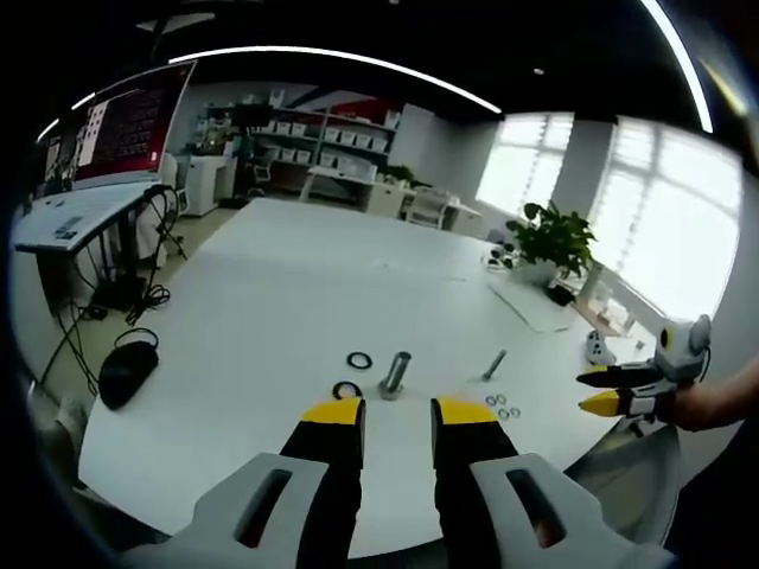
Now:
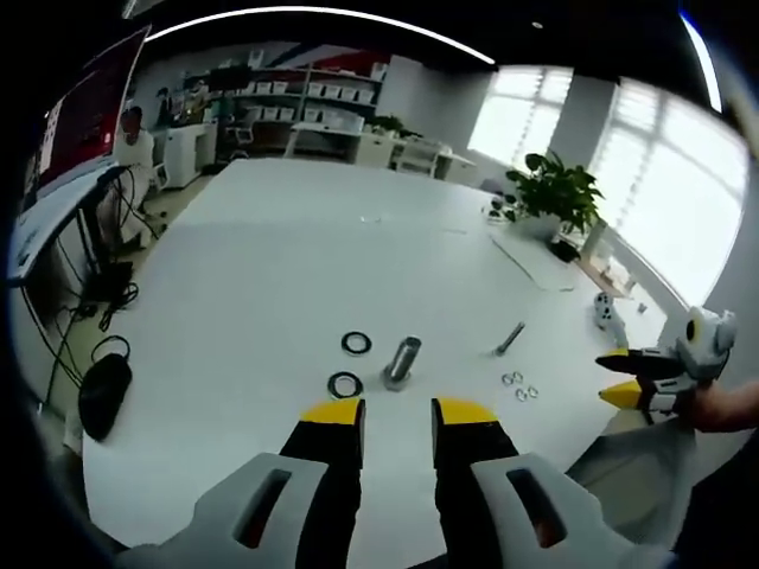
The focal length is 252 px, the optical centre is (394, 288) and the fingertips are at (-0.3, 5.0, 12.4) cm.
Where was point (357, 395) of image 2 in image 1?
[358, 398]
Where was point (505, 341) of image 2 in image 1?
[490, 368]
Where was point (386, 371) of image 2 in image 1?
[382, 383]
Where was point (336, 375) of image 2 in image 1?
[339, 383]
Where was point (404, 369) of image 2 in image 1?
[398, 380]
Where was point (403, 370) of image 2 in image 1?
[397, 381]
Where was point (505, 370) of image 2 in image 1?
[490, 393]
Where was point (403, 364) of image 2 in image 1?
[397, 375]
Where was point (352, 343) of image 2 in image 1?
[356, 360]
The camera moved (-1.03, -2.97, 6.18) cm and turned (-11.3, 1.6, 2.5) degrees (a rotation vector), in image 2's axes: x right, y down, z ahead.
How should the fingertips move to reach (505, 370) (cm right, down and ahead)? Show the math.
Match in image 1: (490, 393)
Lens distortion: too large to triangulate
Estimated depth: about 31.5 cm
Right of the camera: about 15.6 cm
Down from the camera: about 11.5 cm
From the fingertips = (right, down, depth) - fingertips = (15.6, 11.5, 31.5) - (-0.3, 5.0, 12.4) = (15.9, 6.5, 19.1) cm
Would the fingertips close on that exact spot? no
